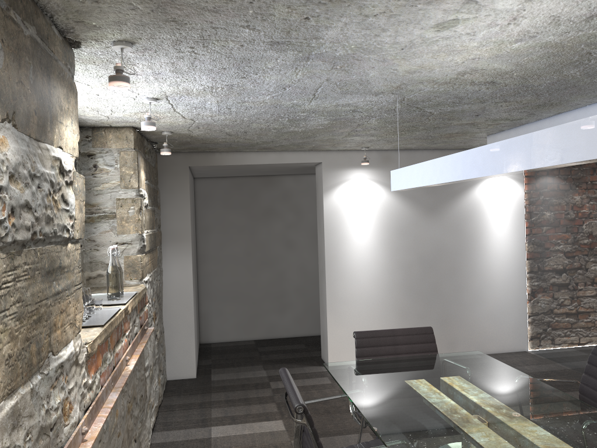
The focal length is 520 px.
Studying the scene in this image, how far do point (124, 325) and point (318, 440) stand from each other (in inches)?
51.6

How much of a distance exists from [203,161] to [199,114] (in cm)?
178

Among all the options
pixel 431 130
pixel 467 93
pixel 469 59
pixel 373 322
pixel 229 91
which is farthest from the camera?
pixel 373 322

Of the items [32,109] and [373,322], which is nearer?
[32,109]

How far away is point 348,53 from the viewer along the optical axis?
2.08 metres

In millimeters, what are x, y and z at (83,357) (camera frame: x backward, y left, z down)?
(-1850, 769, 477)

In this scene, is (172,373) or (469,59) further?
(172,373)

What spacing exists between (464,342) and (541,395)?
10.8 ft

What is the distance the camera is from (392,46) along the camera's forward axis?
2.01 metres

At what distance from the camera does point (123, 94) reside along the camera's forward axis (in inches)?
103

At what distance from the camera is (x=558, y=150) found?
1.47 meters

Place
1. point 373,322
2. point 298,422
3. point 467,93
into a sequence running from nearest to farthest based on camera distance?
point 298,422, point 467,93, point 373,322

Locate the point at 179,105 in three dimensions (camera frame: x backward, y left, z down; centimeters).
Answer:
(-290, 67, -67)

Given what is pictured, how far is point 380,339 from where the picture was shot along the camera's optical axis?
2948mm

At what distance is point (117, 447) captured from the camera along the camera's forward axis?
243 centimetres

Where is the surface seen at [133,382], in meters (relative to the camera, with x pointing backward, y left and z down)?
(-2.92, 0.93, 0.89)

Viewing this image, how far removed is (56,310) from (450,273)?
4.43m

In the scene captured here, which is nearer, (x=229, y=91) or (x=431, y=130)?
(x=229, y=91)

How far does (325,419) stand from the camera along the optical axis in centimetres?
383

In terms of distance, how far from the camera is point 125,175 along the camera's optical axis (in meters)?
3.47

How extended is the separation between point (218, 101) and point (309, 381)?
2.88 metres

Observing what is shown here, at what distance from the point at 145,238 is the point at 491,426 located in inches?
103

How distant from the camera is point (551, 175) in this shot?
5.03 meters
